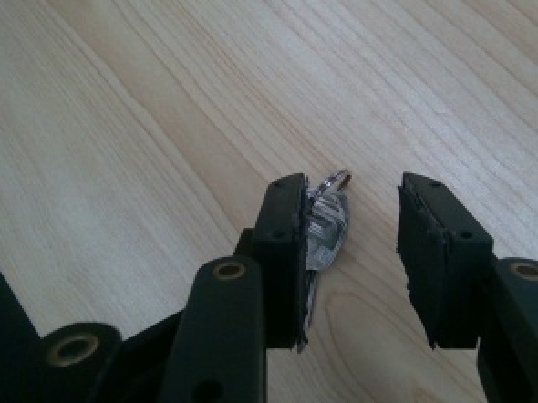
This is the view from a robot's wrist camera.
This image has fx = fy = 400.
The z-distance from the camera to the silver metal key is five inches.
